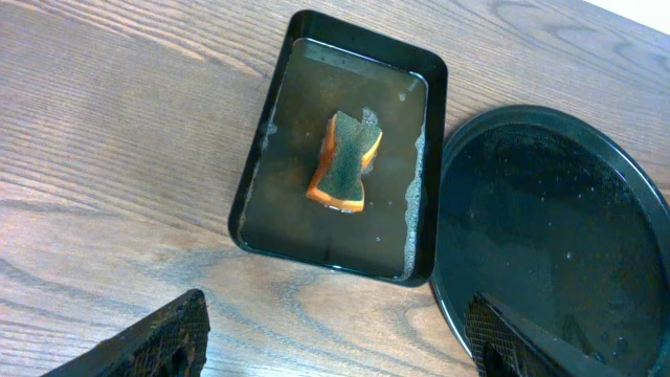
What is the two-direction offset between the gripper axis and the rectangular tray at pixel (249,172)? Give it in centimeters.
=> left by 8.1; down by 5.2
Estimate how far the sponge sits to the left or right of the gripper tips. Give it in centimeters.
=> right by 0.8
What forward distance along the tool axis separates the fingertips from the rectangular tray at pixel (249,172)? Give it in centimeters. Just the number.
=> 21.8
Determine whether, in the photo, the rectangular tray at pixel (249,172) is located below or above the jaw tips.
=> above
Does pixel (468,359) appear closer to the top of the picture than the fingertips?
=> no
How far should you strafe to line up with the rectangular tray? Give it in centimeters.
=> left by 8.1
